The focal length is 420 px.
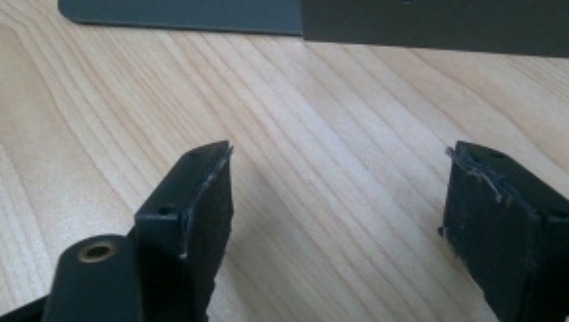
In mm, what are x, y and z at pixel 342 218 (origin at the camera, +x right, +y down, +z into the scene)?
(15, 15, 111)

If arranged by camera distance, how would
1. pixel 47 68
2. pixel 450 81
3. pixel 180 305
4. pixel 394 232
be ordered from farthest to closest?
pixel 47 68
pixel 450 81
pixel 394 232
pixel 180 305

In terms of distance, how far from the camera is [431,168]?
4.52 inches

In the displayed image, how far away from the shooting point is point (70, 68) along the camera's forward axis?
15.0cm

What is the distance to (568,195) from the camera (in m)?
0.106

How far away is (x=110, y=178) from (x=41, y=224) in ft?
0.073

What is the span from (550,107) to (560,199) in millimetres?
73

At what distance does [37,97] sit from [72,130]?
0.022 m

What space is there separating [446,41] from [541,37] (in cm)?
2.8

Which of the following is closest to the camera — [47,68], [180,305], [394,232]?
[180,305]

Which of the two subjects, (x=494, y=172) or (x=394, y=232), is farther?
(x=394, y=232)

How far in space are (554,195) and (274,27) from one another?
108mm

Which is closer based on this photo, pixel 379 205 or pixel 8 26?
pixel 379 205

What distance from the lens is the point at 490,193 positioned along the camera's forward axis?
7.3 centimetres

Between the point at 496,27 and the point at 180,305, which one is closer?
the point at 180,305

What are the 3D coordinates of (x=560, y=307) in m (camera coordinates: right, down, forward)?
(0.044, 0.023, 0.065)

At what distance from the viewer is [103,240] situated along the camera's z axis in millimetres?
69

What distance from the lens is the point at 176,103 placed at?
137 millimetres

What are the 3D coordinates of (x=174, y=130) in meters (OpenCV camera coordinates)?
(-0.034, -0.010, 0.131)

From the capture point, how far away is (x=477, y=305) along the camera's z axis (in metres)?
0.096

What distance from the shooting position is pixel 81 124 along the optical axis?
0.448 ft

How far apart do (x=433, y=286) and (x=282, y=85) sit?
75 mm

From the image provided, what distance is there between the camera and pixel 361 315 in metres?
0.098
